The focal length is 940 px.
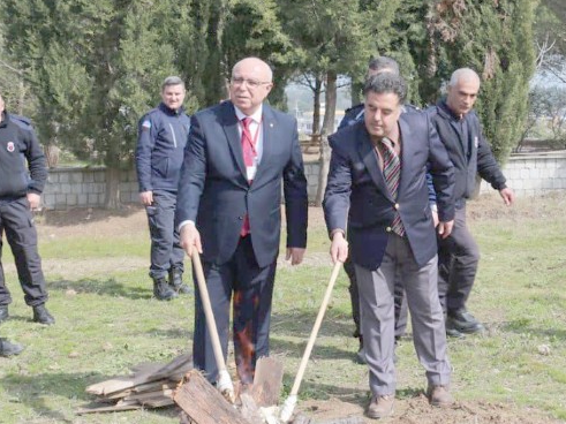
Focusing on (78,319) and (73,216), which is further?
(73,216)

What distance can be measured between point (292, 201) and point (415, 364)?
1.72 m

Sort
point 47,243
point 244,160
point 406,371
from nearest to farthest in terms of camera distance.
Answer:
point 244,160
point 406,371
point 47,243

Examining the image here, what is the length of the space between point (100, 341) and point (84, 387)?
1480 mm

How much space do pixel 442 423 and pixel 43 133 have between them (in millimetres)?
12656

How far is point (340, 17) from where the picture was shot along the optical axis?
15.8 meters

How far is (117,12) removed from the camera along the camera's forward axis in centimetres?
1589

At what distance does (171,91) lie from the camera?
30.0 ft

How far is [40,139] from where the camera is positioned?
54.7 feet

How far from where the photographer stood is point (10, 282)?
434 inches

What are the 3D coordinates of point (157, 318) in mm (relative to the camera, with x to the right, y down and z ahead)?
(-1153, 978, 8633)

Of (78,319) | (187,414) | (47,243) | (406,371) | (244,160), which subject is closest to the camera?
(187,414)

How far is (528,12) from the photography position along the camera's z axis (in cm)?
1648

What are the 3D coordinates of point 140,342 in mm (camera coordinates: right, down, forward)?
(-1150, 1052, 7566)

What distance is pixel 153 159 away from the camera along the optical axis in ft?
30.3

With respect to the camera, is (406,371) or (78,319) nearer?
(406,371)

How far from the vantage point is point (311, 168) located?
17.8 m

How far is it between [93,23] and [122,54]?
82 centimetres

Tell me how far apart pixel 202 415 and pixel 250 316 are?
115 cm

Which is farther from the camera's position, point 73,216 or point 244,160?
point 73,216

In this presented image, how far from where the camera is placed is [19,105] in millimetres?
24371

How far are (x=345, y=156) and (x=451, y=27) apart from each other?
1166 cm

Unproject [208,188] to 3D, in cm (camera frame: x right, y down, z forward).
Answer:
(-44, -14, 552)
